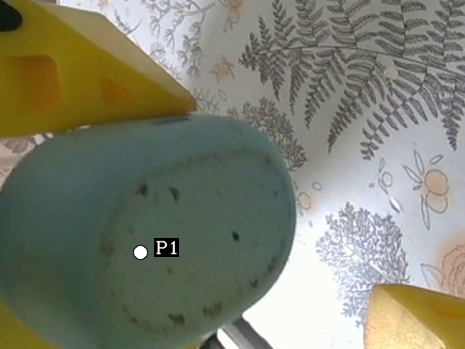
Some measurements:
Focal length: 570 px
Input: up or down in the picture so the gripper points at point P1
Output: Up
